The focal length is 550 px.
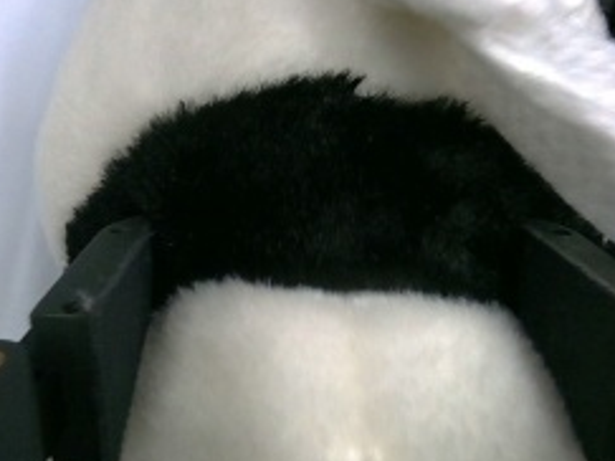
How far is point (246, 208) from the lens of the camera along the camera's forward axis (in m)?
0.102

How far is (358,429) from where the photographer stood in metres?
0.089

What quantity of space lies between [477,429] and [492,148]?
48mm

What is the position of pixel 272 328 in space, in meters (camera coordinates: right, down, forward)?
(-0.006, 0.016, 0.094)

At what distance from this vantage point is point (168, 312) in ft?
0.285

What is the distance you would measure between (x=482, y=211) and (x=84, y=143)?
7.1cm

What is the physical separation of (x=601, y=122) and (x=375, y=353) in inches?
1.91

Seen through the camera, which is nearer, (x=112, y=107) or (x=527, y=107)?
(x=527, y=107)

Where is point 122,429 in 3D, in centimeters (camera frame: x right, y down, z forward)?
(-2.6, 2.8, 7.8)

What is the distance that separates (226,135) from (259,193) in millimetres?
12

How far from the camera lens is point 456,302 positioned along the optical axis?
94 millimetres

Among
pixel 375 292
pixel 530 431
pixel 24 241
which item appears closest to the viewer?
pixel 530 431

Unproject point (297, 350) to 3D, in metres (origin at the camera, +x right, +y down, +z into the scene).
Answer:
(-0.002, 0.020, 0.092)

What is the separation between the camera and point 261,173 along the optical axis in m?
0.100

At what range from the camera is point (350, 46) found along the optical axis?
3.72 inches

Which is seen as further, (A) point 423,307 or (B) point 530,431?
(A) point 423,307

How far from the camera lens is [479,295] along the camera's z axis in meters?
0.086

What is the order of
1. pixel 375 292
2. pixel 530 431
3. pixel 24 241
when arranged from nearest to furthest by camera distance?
pixel 530 431 < pixel 375 292 < pixel 24 241

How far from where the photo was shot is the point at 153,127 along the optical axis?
10.6cm

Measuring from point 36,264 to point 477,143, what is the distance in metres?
0.163

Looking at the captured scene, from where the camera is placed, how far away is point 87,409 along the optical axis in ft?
0.228

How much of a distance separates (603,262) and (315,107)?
0.051m

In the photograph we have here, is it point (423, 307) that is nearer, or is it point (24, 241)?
point (423, 307)
